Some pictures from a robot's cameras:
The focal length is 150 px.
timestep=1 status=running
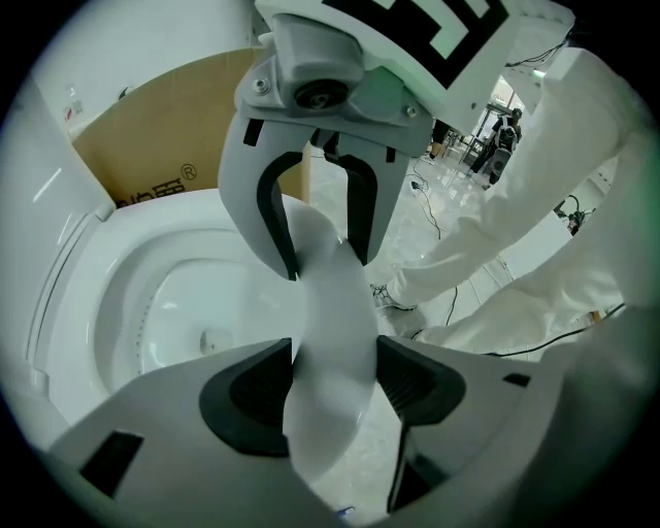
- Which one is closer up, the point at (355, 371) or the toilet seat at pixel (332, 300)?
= point at (355, 371)
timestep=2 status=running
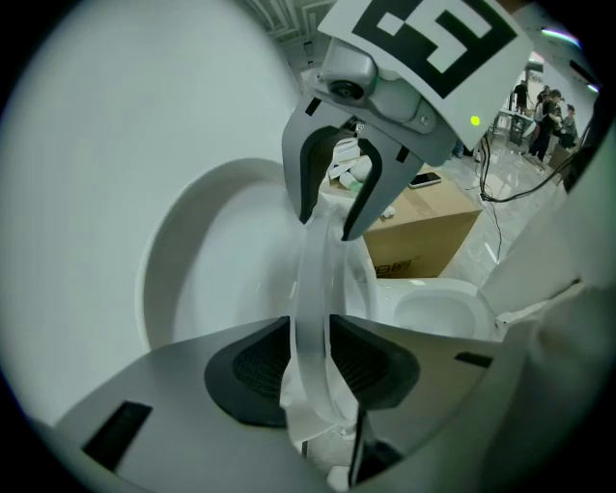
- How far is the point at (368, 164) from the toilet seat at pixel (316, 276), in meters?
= 0.651
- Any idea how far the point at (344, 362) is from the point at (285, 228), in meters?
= 0.175
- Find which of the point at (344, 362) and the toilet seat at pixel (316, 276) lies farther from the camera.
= toilet seat at pixel (316, 276)
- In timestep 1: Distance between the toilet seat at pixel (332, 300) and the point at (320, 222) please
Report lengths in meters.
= 0.078
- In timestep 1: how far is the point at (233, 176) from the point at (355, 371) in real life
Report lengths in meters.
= 0.125
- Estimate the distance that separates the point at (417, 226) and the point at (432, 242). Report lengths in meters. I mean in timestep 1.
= 0.147
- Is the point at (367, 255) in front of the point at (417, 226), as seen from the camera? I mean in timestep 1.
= yes
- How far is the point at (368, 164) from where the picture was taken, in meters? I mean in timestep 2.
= 0.566
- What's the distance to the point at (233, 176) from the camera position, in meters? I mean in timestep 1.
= 0.065
